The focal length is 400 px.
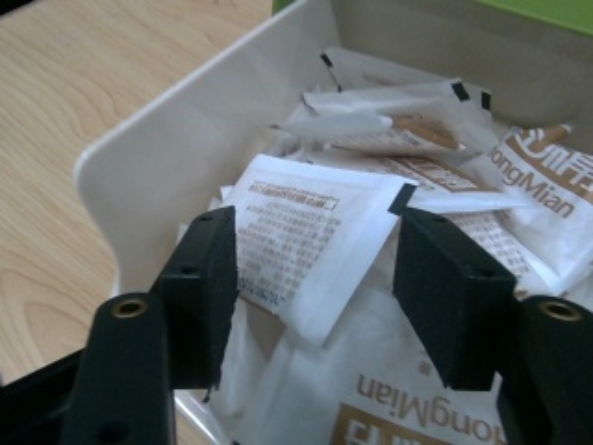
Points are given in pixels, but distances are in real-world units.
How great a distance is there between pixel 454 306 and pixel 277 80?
0.110 meters

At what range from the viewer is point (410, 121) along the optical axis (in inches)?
5.36

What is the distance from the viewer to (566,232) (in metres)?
0.123

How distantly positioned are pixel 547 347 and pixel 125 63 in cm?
34.1

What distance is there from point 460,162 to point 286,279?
82mm

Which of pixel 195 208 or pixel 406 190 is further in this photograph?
pixel 195 208

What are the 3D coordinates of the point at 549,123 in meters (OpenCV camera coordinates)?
(0.087, -0.034, 0.142)

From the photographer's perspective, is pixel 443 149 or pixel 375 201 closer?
pixel 375 201

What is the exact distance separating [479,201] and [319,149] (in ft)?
0.183

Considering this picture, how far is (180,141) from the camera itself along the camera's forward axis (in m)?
0.128

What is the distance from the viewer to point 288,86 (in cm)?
15.7

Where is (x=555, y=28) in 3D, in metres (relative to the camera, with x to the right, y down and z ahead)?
(0.069, -0.052, 0.111)

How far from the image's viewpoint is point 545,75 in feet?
0.431

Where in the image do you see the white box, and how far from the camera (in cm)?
(164, 158), 12.5 cm

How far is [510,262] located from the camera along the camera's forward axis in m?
0.117

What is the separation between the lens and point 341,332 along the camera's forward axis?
100 millimetres

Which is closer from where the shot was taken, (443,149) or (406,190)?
(406,190)

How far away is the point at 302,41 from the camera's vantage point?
0.151 m
